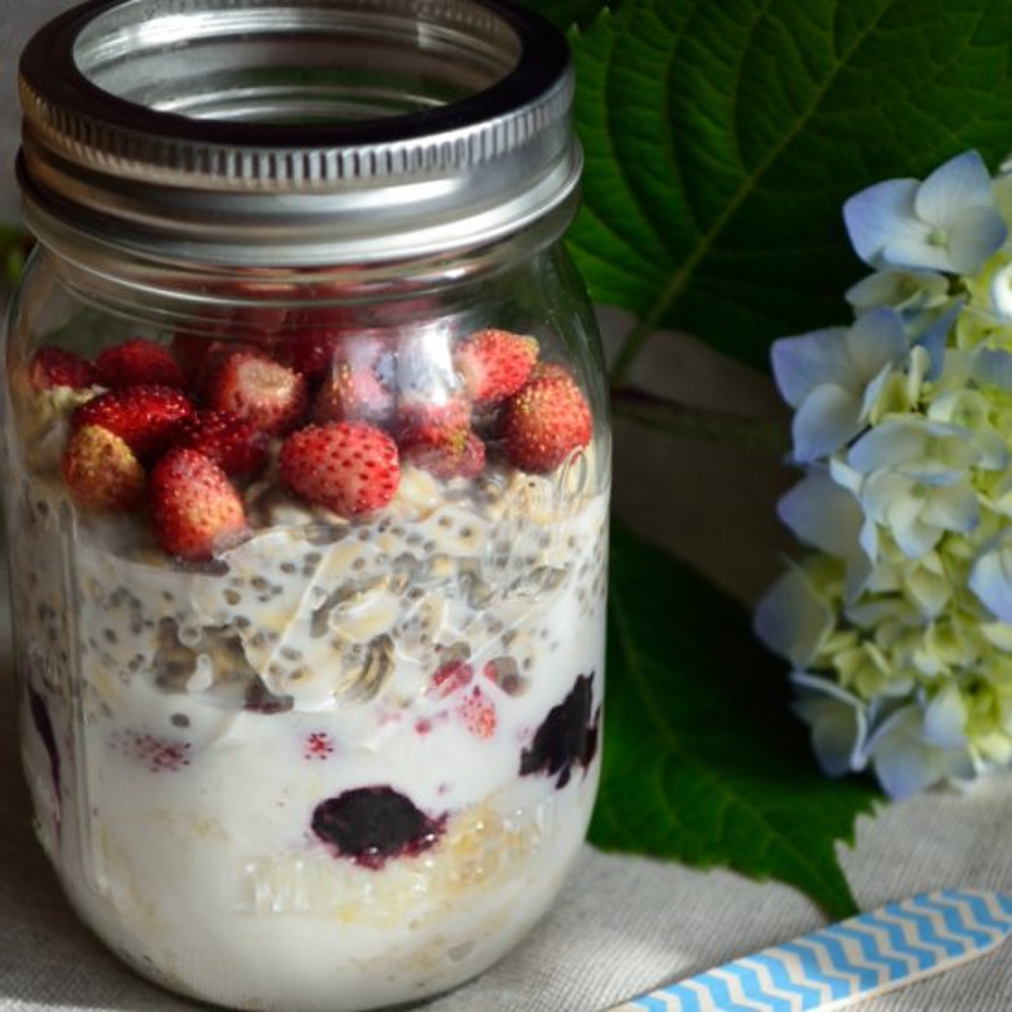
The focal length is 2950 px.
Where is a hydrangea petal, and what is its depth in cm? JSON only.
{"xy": [913, 755], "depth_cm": 44.8}
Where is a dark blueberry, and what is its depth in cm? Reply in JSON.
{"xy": [374, 827], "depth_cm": 37.8}
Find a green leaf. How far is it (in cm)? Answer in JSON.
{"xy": [709, 738], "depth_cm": 45.7}
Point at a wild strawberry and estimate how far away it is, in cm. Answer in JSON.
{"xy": [341, 466], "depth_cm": 35.8}
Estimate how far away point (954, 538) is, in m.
0.426
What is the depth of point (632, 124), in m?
0.433
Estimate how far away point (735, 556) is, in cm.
51.0
